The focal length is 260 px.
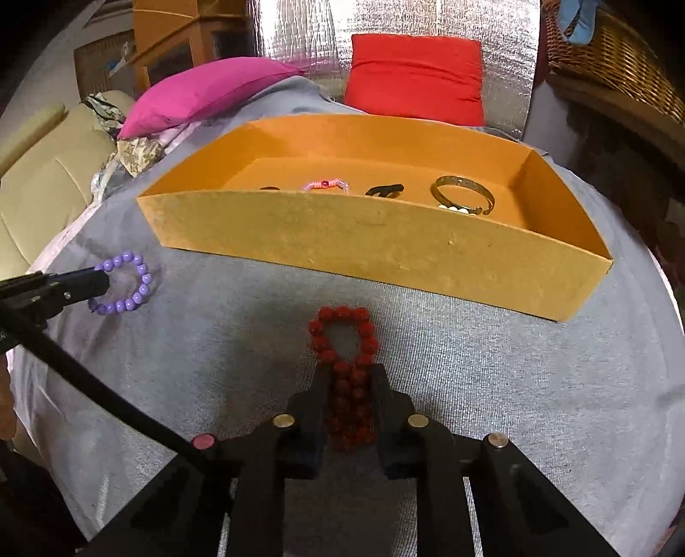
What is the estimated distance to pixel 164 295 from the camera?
17.3 centimetres

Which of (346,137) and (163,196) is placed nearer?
(163,196)

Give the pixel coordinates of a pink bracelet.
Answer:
(326, 185)

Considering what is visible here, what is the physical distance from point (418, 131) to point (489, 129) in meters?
0.40

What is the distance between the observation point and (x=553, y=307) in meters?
0.13

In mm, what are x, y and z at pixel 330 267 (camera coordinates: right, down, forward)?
(-10, -22, 169)

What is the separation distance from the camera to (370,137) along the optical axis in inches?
10.30

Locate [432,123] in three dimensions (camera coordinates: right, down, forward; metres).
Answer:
(0.092, -0.194, 0.226)

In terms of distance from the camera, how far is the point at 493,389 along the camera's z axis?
120 millimetres

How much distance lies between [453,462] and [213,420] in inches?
4.61

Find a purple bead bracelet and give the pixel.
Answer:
[129, 283]

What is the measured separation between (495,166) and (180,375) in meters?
0.35

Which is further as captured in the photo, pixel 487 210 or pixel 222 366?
pixel 487 210

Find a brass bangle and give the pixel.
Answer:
(463, 193)

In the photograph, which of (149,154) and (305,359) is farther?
(149,154)

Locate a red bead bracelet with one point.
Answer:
(345,339)

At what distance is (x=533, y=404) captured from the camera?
4.37 inches

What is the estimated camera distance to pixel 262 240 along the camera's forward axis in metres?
0.17

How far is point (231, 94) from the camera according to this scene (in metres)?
0.36

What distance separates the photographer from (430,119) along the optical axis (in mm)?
532

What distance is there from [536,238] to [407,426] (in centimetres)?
10.6
